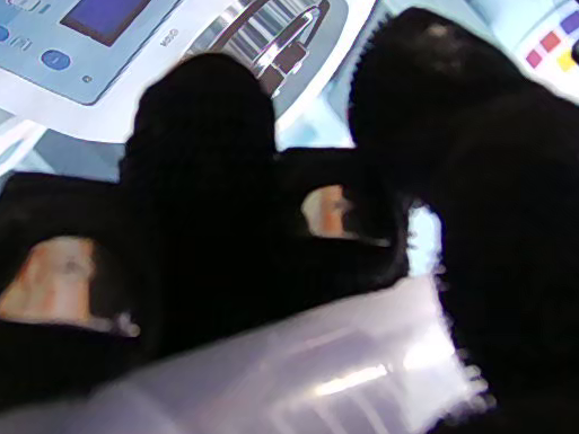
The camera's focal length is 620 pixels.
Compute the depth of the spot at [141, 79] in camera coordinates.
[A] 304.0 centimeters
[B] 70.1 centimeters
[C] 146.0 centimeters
[B]
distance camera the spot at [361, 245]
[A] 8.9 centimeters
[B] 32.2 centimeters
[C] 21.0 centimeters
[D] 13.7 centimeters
[A]
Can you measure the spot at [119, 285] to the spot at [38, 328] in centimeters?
1.0 centimeters
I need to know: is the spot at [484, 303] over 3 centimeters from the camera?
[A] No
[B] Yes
[B]
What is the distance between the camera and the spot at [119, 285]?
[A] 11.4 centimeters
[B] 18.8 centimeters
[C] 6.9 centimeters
[C]
